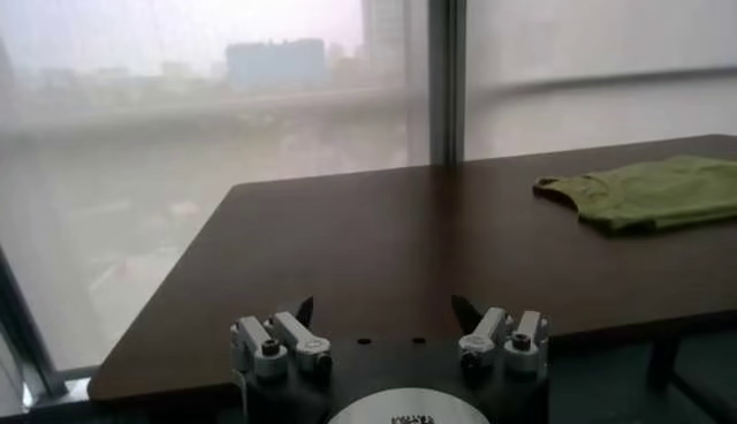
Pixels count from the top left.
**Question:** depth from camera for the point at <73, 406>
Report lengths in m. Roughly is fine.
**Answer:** 1.02 m.

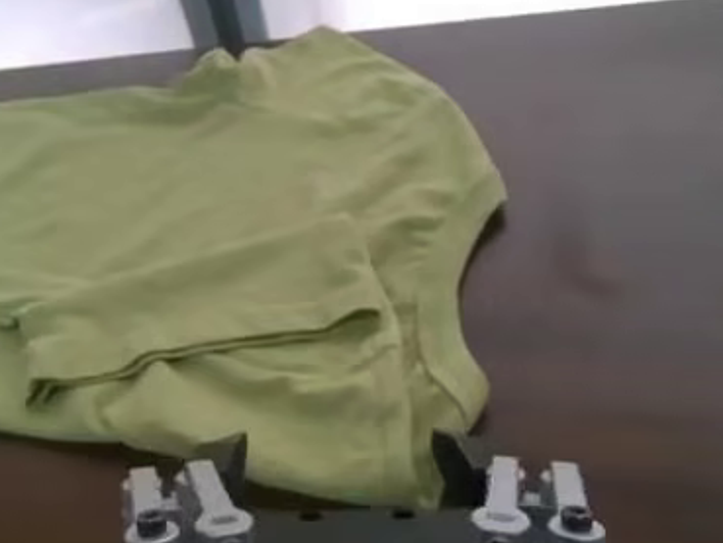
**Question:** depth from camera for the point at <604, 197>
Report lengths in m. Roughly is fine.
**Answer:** 0.35 m.

